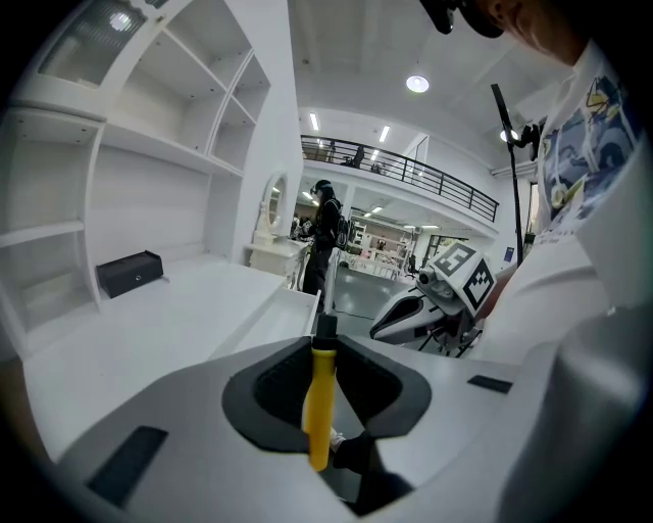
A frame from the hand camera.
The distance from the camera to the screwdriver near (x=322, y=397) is 0.095 meters.
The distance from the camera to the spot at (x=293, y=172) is 2.089 meters.
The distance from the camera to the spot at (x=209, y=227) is 0.812 meters.
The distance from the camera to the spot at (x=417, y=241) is 5.540 meters.
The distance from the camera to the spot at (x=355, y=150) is 4.125 meters.
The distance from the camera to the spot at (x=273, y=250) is 1.416 meters.
